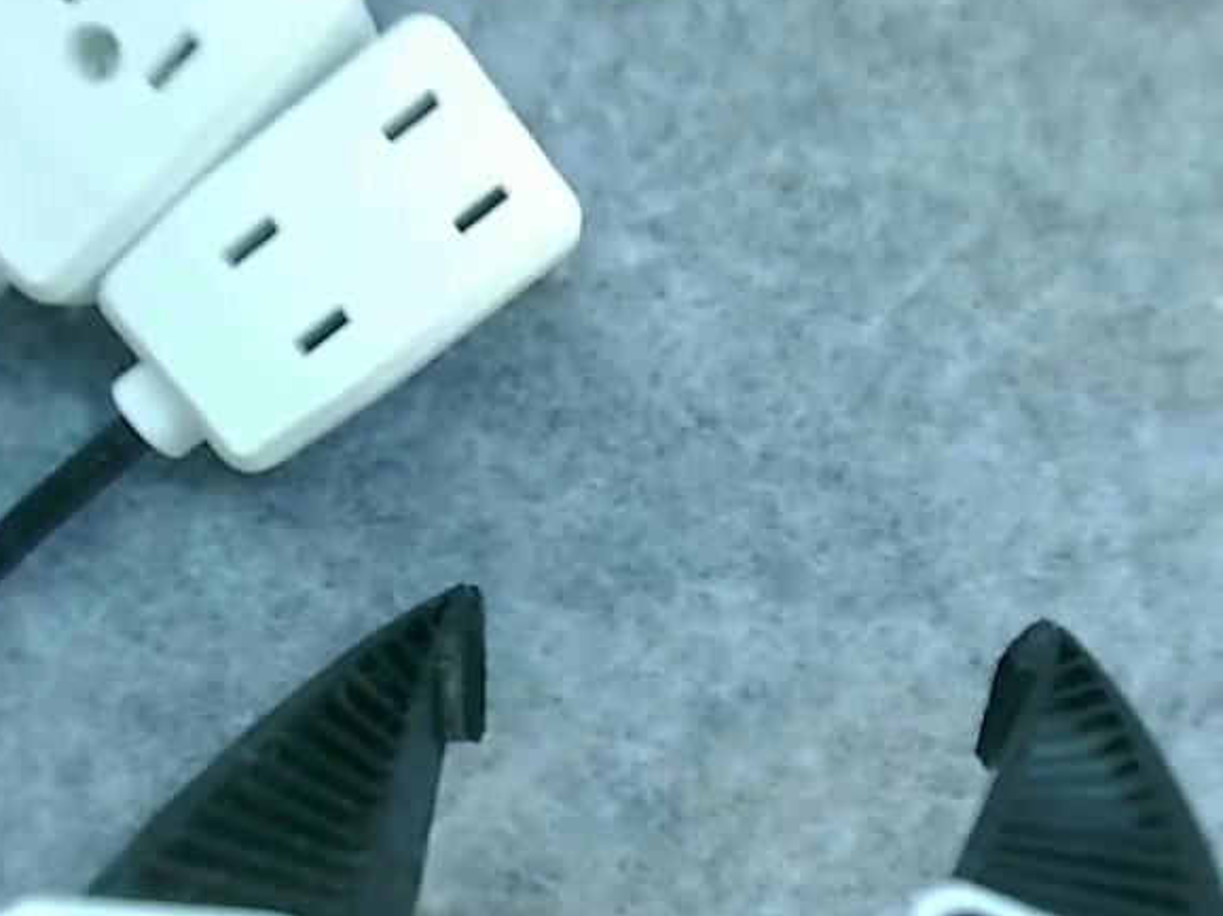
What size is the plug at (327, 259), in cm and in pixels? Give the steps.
Actual size ≈ 5.6 cm
Opposite edges: (125, 417), (514, 114)
Size in the image = √((514 - 125)² + (417 - 114)²) = 493 px
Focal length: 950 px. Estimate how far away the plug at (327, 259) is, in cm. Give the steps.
Depth = focal length · actual size / size in the image = 950 · 5.6 / 493 = 10.8 cm
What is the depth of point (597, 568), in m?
0.12
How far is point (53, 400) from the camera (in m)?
0.12
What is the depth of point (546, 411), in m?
0.12
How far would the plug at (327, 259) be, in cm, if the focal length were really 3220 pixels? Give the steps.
Depth = focal length · actual size / size in the image = 3220 · 5.6 / 493 = 36.6 cm
